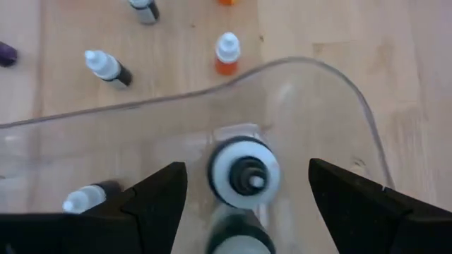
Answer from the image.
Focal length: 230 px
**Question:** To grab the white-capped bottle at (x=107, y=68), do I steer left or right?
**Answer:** left

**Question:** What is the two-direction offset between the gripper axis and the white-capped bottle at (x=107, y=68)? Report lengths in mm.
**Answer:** left by 93 mm; up by 40 mm

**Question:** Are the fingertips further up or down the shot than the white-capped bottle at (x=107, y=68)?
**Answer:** down

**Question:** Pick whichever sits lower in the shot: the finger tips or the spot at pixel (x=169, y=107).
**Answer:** the finger tips

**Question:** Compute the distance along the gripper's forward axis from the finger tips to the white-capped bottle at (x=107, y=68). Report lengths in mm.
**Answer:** 64 mm

